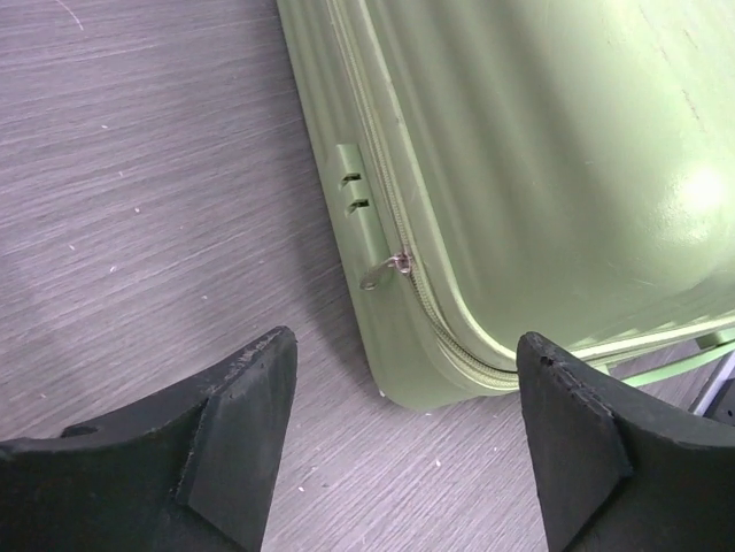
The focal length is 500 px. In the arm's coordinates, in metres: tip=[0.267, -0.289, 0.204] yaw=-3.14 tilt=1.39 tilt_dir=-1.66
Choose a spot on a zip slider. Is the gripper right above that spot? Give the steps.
Zip slider: at (397, 263)
Where the gripper would land: (272, 440)
Gap right in the image ≈ 0.025 m
Gap up in the image ≈ 0.065 m
Image right, in the arm's axes = (cos(yaw), sin(yaw)) = (cos(-3.14), sin(-3.14)) = (-1.000, -0.002)
Image up, in the arm's axes = (-sin(yaw), cos(yaw)) = (0.002, -1.000)
Move = gap right · image right + gap up · image up = 0.025 · (-1.000, -0.002) + 0.065 · (0.002, -1.000) = (-0.025, -0.065) m
Target = tip + move = (0.267, -0.289) + (-0.025, -0.065) = (0.242, -0.354) m
Length of the move = √((-0.025)² + (-0.065)²) = 0.070 m
Lined up (within 0.02 m)? 0.070 ≥ 0.02, so no
